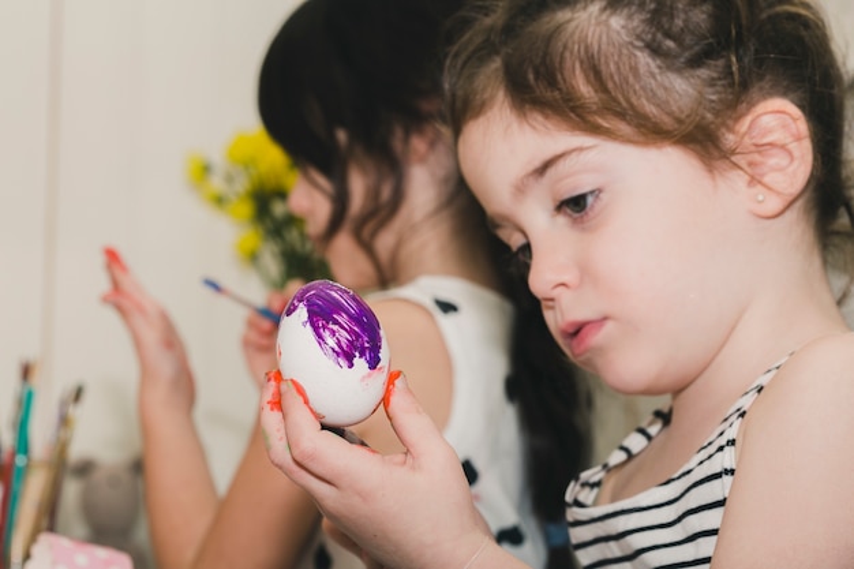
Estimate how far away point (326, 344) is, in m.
0.60
